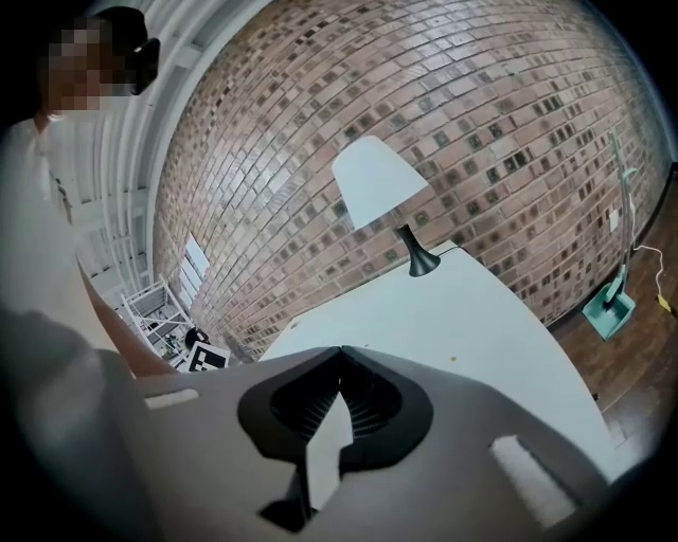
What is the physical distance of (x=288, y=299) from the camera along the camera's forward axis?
0.801 m

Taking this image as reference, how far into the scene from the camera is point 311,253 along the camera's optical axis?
65.1cm

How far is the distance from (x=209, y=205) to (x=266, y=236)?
0.477 m

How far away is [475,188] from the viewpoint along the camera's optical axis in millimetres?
383

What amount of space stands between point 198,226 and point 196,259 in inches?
12.20

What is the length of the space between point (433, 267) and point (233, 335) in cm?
159.8

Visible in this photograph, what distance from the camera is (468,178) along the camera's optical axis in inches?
14.87

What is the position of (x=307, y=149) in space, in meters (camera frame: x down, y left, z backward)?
(-0.430, 0.116, -0.490)

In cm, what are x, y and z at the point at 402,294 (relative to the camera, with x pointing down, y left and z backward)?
(6.6, -15.8, -38.7)

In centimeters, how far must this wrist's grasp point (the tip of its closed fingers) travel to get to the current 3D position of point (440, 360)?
17.3

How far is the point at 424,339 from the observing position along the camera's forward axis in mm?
226

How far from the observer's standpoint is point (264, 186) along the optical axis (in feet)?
1.958

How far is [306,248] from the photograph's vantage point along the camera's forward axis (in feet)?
2.132

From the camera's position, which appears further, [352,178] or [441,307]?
[352,178]

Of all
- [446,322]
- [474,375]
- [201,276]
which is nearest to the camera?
[474,375]

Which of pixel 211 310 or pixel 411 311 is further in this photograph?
pixel 211 310

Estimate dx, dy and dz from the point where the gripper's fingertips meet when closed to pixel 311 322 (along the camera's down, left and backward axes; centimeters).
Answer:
(16.0, 10.5, -50.5)

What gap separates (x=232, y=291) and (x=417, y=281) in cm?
109.2

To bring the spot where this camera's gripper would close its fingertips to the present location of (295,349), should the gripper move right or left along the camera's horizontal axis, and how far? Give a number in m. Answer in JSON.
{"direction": "left", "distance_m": 0.140}

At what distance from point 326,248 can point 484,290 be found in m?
0.518

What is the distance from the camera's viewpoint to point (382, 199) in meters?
0.304

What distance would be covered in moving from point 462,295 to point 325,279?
20.53 inches

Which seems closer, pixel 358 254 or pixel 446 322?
pixel 446 322

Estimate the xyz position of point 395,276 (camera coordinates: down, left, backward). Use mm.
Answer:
(25, -181, -501)

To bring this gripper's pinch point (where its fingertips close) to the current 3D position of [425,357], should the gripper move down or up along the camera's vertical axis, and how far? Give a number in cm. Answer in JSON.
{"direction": "down", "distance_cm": 7.5}

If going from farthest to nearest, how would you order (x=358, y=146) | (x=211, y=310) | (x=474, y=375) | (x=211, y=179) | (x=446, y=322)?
(x=211, y=310)
(x=211, y=179)
(x=358, y=146)
(x=446, y=322)
(x=474, y=375)

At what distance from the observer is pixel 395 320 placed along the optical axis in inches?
12.48
